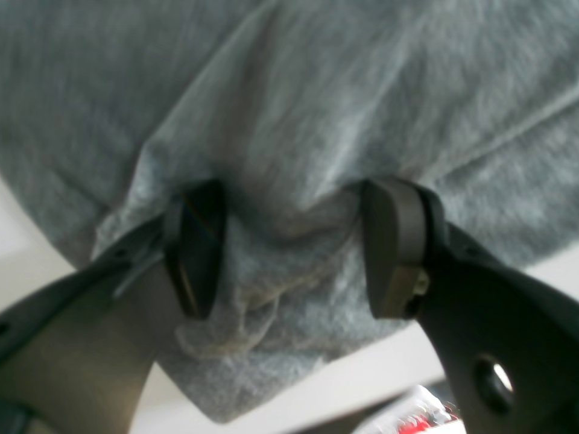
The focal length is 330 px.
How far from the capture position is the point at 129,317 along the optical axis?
0.075 meters

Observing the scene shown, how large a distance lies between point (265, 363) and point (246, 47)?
0.110 metres

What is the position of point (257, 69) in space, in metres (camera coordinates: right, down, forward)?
(-0.009, -0.043, 0.095)

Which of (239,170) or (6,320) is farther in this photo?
(239,170)

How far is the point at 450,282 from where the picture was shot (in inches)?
3.05

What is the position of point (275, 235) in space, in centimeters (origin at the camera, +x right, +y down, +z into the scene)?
(-0.4, 0.6, 10.8)

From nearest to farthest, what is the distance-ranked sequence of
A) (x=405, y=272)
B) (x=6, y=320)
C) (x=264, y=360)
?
(x=6, y=320)
(x=405, y=272)
(x=264, y=360)

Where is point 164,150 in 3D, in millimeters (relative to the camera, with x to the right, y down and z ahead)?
(-39, -21, 105)

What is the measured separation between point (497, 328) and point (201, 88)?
0.323ft

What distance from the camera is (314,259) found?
0.109 m

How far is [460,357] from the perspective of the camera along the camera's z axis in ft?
0.250

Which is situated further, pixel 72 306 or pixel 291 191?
pixel 291 191

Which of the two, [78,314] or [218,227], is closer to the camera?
[78,314]

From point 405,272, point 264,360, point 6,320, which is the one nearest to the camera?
point 6,320

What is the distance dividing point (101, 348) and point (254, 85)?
7.6cm

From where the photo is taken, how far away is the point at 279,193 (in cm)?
10.1

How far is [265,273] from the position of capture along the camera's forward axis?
108mm

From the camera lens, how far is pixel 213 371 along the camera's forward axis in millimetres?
126

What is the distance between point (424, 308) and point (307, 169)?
51 millimetres

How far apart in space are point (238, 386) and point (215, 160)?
86 mm

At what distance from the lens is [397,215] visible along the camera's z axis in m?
0.079

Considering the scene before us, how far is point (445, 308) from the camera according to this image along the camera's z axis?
0.080 metres

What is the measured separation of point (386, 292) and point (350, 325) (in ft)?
0.133
